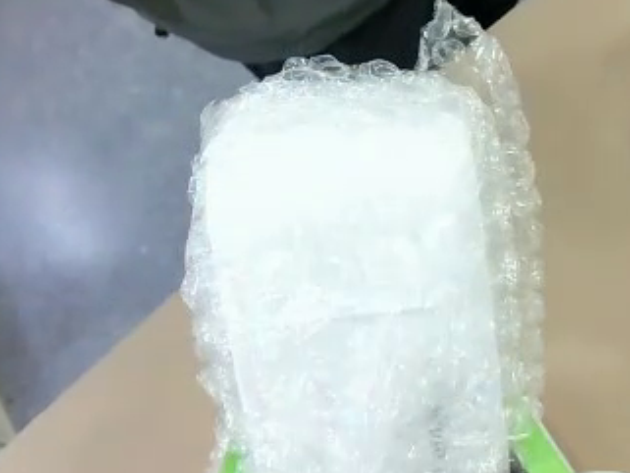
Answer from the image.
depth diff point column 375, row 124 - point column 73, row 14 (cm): -171.4
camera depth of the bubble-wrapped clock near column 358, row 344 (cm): 11.7
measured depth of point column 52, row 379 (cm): 182.6
